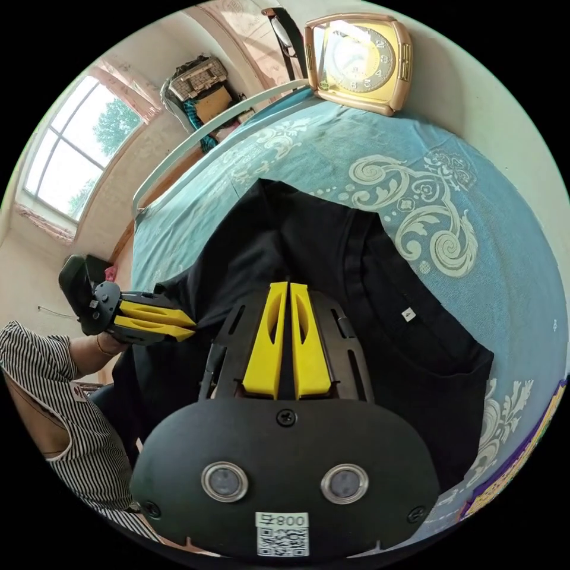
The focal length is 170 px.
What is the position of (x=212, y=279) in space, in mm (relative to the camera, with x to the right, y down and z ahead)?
(-101, -14, 222)

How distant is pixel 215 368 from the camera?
65 mm

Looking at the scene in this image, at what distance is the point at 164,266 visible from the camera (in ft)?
1.044

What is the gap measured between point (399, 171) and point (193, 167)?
0.591 meters

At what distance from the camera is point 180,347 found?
0.223 metres

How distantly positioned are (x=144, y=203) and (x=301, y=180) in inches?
120.56

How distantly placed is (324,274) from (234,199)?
238 millimetres

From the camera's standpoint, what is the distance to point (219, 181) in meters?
0.332

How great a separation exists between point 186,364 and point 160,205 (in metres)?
0.527

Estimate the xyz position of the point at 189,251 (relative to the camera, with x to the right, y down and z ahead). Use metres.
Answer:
(-0.187, -0.076, 0.296)

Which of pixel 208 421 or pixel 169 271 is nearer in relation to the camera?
pixel 208 421

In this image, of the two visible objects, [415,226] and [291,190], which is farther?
[291,190]

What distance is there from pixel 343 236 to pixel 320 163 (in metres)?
0.168

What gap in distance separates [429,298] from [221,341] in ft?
0.624

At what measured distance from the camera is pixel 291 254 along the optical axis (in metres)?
0.198

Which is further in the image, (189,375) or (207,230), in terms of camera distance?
(207,230)

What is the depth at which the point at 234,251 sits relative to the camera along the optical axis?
221mm

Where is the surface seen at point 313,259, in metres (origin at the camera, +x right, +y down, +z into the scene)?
(0.035, -0.035, 0.188)

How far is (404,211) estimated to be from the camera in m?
0.167

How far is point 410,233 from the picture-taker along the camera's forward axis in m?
0.159

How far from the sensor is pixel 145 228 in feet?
1.419

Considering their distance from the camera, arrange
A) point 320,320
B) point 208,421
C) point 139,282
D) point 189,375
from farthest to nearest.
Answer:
point 139,282 > point 189,375 > point 320,320 > point 208,421

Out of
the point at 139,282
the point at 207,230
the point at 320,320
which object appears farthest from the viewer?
the point at 139,282
